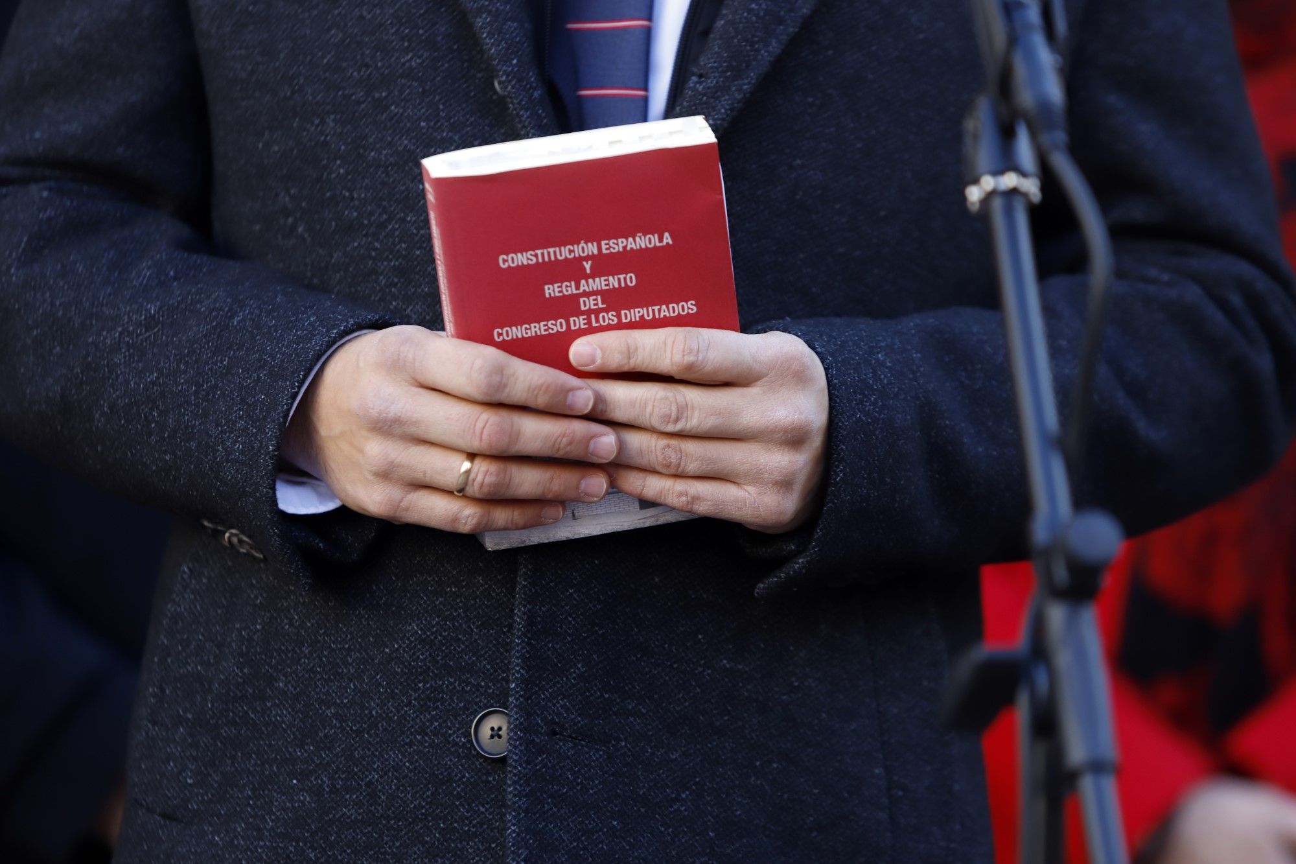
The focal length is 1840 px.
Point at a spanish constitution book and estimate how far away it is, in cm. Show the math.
Position in the image: (582, 257)
Edges: (543, 541), (601, 129)
Size in the image = sqrt((601 - 543)^2 + (541 - 129)^2) = 416 px
Actual size ≈ 16.5 cm
Depth = focal length * actual size / size in the image = 1840 * 16.5 / 416 = 73.0 cm
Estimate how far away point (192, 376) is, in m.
0.82
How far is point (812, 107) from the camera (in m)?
0.85
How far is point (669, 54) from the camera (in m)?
0.85
